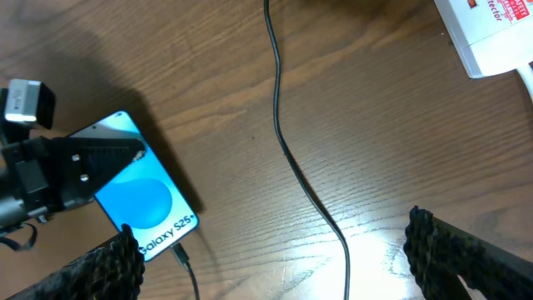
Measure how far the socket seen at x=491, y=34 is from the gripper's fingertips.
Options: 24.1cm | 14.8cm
24.1cm
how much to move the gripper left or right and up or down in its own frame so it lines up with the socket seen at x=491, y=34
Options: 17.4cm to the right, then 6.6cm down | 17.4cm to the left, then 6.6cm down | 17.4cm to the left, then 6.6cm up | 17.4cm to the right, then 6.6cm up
17.4cm to the right, then 6.6cm up
